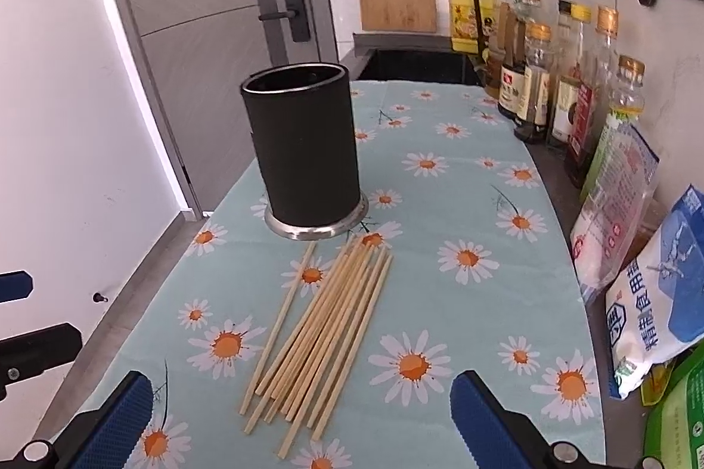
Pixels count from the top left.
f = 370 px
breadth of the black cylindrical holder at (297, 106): 9.9 cm.
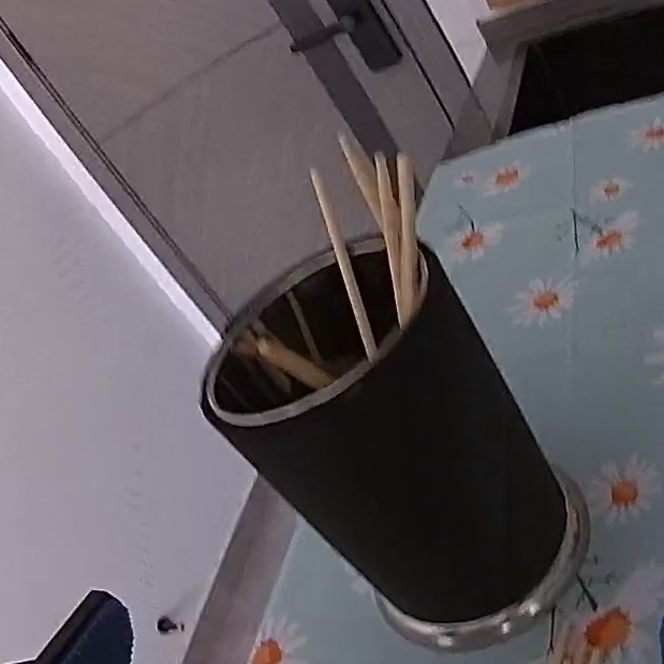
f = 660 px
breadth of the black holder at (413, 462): 9.5 cm.
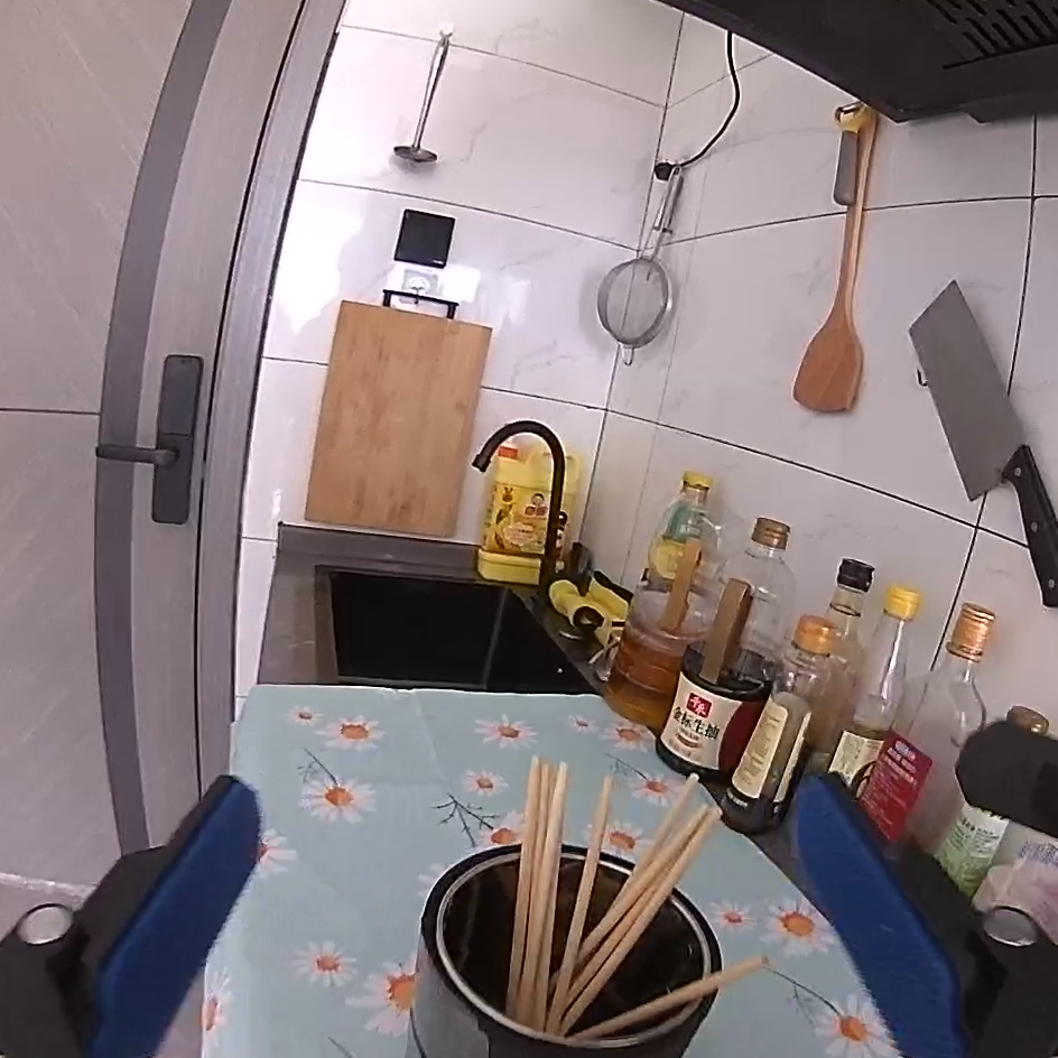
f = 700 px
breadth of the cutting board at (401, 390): 25.4 cm.
